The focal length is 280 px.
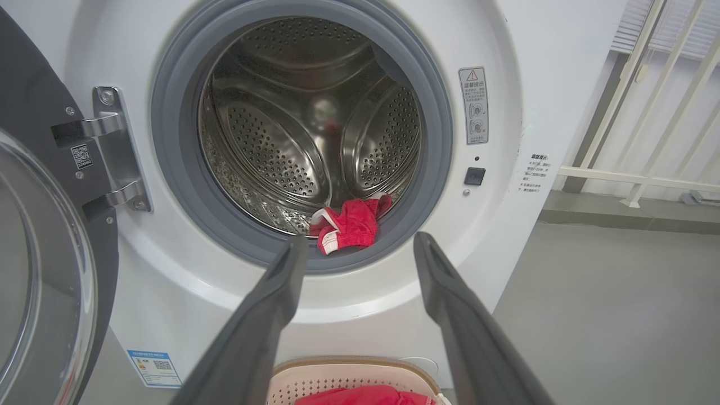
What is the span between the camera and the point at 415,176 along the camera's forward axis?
1.205 feet

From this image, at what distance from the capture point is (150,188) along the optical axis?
326 millimetres

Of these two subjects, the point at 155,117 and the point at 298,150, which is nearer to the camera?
the point at 155,117

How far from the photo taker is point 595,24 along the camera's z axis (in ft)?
0.826

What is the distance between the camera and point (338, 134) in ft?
2.186

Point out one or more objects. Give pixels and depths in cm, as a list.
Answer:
- grey gasket [405, 225]: 37.3 cm

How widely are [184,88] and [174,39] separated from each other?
1.75 inches

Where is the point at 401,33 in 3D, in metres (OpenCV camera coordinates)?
(0.039, -0.180, 0.262)

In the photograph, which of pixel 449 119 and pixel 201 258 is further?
pixel 201 258

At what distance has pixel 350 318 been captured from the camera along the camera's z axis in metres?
0.429

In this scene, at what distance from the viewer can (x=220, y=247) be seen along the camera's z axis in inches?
14.73

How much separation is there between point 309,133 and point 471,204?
44.7 cm

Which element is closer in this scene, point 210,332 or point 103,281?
point 103,281

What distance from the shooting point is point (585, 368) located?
2.168 feet

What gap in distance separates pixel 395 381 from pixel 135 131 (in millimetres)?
529

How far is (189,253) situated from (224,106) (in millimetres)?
415

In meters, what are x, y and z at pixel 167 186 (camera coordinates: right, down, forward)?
(-0.235, -0.039, 0.327)

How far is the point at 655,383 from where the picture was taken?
63.1cm
